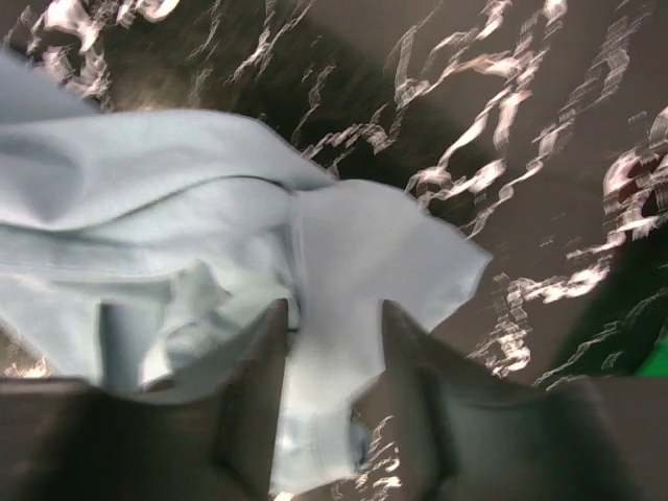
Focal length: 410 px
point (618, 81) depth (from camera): 24.9 centimeters
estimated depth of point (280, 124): 24.8 centimeters
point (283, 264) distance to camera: 21.5 centimeters
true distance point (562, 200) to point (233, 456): 26.9 centimeters
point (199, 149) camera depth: 21.2 centimeters
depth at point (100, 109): 24.0 centimeters
